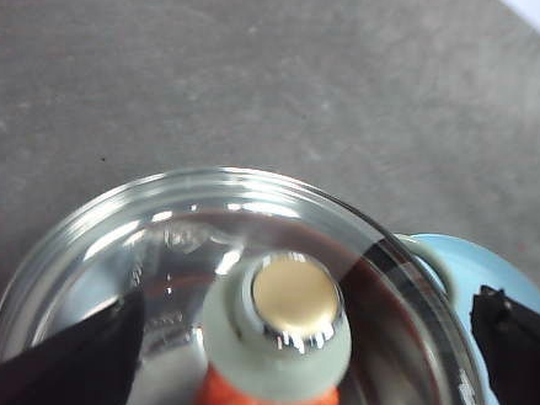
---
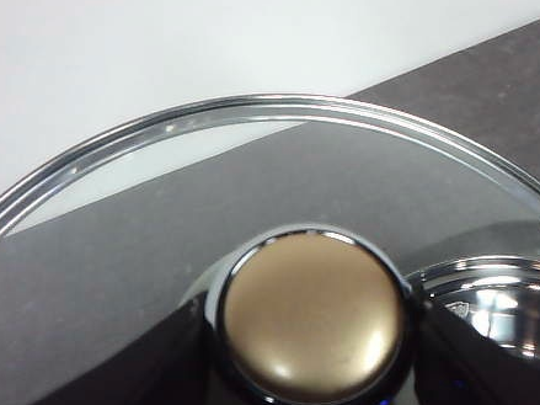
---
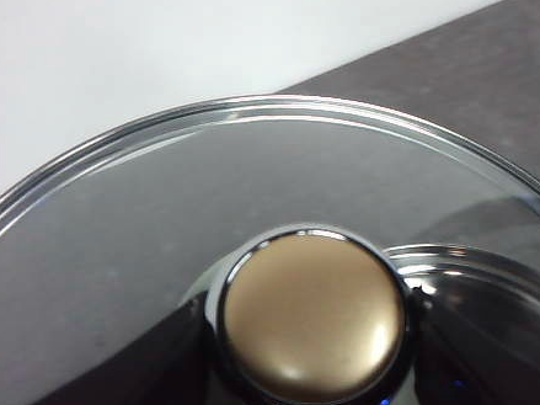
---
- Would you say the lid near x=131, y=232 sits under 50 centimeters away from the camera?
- yes
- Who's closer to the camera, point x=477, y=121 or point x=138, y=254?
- point x=138, y=254
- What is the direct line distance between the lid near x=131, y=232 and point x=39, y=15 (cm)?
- 55.1 centimeters
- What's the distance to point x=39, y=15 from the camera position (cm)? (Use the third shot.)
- 64.8 centimeters
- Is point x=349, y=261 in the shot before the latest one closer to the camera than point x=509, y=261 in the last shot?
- yes
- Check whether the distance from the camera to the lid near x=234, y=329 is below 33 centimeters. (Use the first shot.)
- yes
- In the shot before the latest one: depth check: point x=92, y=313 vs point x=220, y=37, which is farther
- point x=220, y=37
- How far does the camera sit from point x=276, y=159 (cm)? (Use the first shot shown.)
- 57.8 centimeters
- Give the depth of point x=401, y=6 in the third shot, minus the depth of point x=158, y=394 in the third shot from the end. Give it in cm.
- 47.6 centimeters
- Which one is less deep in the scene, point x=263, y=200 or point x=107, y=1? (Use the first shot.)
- point x=263, y=200
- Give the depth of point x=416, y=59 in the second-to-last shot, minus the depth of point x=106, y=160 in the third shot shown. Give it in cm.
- 62.3 centimeters
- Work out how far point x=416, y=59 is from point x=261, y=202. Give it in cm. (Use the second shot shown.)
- 34.8 centimeters
